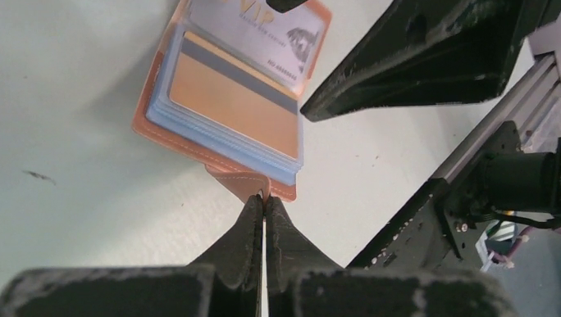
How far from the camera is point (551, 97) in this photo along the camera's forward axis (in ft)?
1.819

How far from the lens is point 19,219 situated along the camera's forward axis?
16.0 cm

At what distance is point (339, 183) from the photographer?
0.283m

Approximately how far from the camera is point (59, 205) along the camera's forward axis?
0.170 m

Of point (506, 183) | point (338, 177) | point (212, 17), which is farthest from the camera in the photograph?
point (506, 183)

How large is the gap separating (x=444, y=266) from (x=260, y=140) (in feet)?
0.869

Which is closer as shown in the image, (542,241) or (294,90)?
(294,90)

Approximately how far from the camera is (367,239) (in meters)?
0.297

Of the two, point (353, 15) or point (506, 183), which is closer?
point (353, 15)

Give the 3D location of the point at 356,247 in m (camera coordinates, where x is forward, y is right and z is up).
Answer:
(0.289, 0.062, -0.073)

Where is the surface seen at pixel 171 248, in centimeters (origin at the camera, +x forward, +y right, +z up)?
(20.1, -6.3, -5.2)

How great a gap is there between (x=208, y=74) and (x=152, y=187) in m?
0.071

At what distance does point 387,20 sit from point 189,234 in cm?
15.8

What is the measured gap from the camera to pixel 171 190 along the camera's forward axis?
203mm

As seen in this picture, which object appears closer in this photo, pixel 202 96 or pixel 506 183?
pixel 202 96

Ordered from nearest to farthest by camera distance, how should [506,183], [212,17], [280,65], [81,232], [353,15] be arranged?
[81,232], [212,17], [280,65], [353,15], [506,183]

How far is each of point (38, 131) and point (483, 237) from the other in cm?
43.6

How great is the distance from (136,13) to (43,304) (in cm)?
20.1

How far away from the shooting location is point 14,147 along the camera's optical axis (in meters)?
0.160

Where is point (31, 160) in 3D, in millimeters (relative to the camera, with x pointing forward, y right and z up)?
(164, -120, -1)

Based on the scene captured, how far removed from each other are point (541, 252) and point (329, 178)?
0.410 m

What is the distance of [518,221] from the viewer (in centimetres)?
39.6

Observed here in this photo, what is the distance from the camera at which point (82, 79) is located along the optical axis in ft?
0.588
